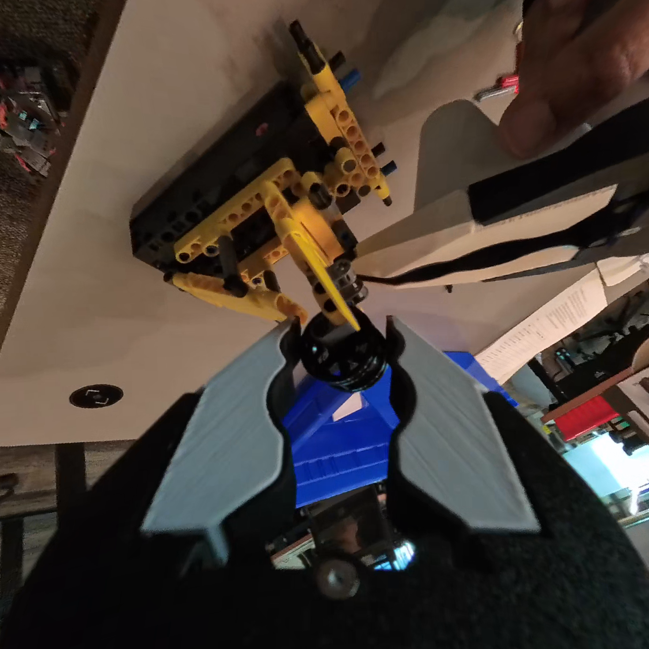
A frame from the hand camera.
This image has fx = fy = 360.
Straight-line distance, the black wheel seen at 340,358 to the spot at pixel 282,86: 123 mm.
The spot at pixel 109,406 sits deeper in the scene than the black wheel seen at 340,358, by 174 mm.
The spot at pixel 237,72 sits 163 mm from the camera.
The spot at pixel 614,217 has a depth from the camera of 131 mm.
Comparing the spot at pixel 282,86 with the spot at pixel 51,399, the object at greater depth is the spot at pixel 51,399.
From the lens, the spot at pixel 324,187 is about 150 mm away.
